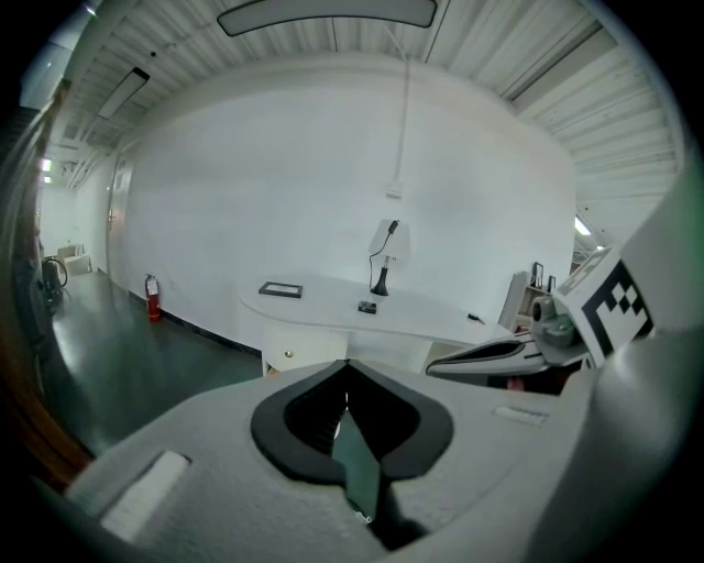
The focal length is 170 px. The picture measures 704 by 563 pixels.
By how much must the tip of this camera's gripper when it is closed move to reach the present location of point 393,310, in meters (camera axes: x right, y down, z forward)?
(0.160, 0.068, 0.519)

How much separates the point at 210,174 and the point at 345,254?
1.207 metres

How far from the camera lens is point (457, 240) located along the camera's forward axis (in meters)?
0.900

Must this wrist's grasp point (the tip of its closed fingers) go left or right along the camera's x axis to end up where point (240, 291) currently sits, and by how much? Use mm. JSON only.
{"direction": "left", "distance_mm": 392}

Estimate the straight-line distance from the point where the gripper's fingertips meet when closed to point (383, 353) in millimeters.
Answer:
1086

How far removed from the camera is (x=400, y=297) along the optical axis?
2.701 feet

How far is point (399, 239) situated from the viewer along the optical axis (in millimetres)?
714

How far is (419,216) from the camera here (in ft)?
2.924

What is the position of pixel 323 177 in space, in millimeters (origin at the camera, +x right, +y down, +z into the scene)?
(-154, -602, 881)

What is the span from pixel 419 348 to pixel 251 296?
1.050 metres

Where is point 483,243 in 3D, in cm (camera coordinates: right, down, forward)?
(86.0, -23.3, 89.2)

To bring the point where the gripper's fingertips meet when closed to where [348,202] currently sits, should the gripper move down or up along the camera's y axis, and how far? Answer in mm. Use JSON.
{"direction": "up", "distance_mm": 495}

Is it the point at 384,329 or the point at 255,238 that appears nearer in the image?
the point at 384,329

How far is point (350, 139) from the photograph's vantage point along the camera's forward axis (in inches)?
32.44

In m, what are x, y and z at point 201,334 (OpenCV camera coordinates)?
(-1.336, 0.499, 1.160)

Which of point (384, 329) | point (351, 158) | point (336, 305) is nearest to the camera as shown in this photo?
point (384, 329)

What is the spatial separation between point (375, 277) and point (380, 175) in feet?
1.972

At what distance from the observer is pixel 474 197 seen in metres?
0.842

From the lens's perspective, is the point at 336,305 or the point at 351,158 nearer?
the point at 336,305

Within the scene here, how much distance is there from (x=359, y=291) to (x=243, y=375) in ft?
3.309

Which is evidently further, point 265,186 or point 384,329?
point 265,186

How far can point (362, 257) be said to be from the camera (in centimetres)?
95.4

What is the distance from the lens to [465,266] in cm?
92.5

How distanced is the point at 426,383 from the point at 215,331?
1.638 m

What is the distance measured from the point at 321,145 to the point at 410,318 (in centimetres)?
106.9

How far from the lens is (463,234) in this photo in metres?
0.891

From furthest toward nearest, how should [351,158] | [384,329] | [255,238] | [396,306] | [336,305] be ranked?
[255,238] > [351,158] > [396,306] > [336,305] > [384,329]
